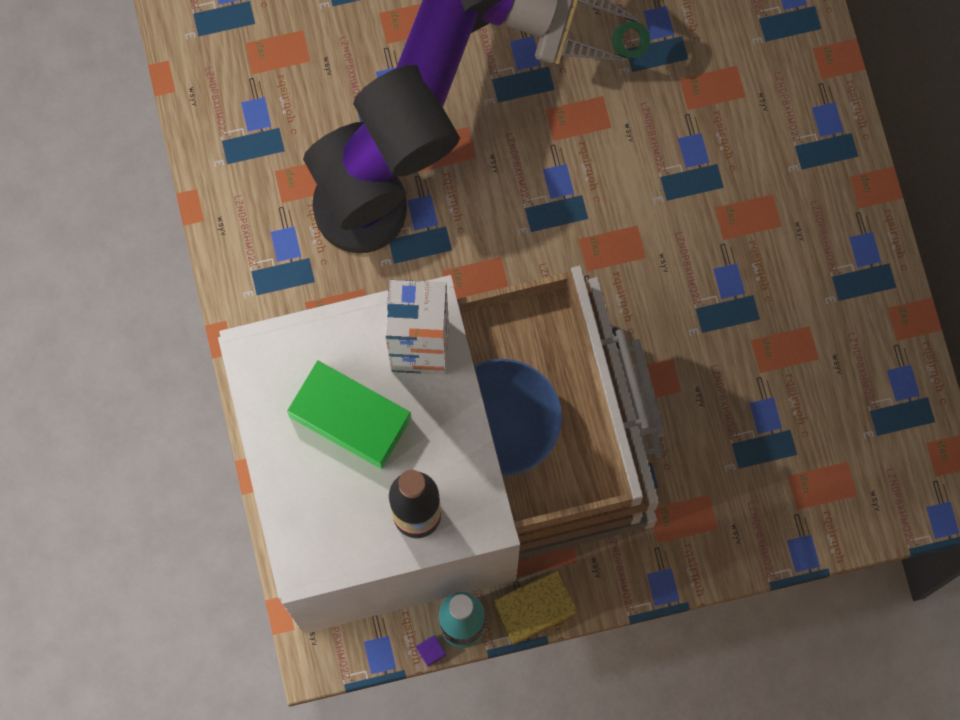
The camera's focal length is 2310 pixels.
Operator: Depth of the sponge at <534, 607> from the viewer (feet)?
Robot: ~10.3ft
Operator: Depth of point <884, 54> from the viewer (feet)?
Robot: ~10.6ft
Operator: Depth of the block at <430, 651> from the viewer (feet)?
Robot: ~10.3ft
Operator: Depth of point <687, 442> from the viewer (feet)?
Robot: ~10.6ft
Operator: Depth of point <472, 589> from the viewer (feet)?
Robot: ~10.4ft
